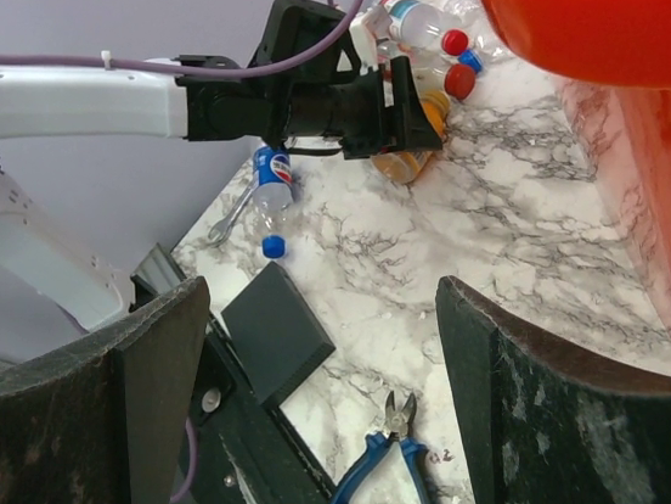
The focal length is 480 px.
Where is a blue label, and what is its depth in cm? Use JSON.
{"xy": [271, 164], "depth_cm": 68.3}
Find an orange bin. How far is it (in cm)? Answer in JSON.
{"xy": [615, 10], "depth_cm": 5.9}
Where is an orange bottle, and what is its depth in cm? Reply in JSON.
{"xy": [401, 166], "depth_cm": 55.8}
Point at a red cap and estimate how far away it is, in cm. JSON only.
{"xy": [461, 77], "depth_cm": 58.8}
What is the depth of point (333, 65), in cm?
43.8
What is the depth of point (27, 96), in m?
0.357
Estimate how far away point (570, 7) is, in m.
0.062
